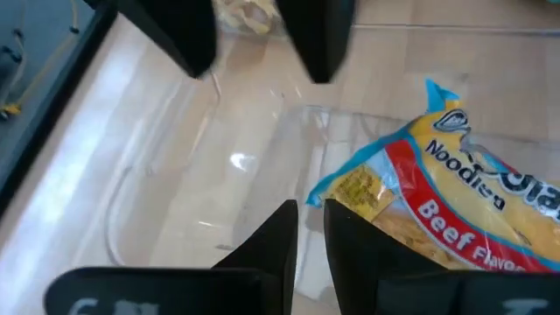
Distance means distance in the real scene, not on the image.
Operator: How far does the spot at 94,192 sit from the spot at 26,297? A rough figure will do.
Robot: 0.12 meters.
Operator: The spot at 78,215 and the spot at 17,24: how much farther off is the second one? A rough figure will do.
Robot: 2.25 meters.
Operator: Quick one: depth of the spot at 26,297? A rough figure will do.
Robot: 0.29 meters.
